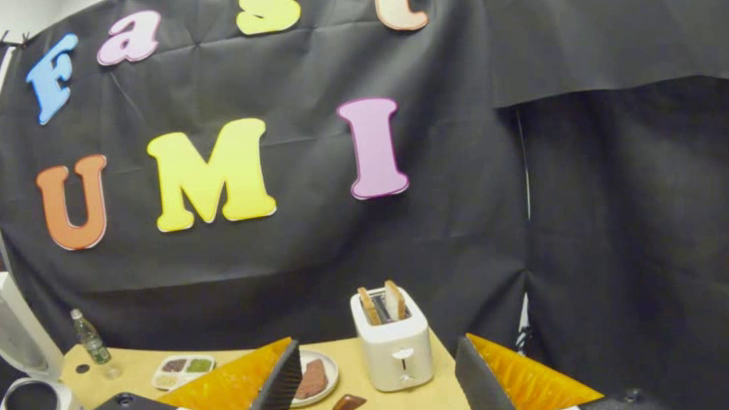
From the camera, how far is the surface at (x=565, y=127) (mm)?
718mm
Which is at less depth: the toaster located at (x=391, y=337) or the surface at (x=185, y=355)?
the toaster located at (x=391, y=337)
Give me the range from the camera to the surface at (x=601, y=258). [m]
0.642m
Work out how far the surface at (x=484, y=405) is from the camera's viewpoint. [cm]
8.8cm
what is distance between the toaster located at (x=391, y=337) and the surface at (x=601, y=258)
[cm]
58.7cm
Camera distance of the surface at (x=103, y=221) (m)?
0.716m
